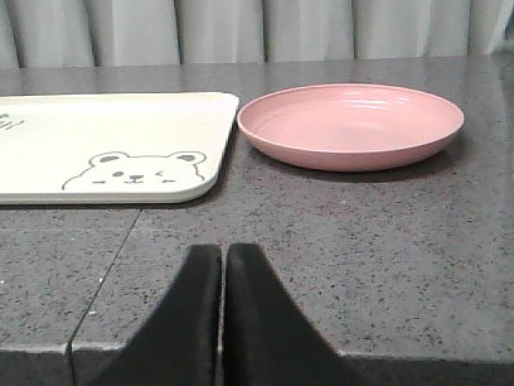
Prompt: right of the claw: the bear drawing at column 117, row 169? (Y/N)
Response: N

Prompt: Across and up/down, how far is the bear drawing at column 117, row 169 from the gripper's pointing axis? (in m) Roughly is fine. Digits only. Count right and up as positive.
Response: [-0.09, -0.15]

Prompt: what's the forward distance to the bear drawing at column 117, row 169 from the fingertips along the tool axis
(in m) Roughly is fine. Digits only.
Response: 0.39

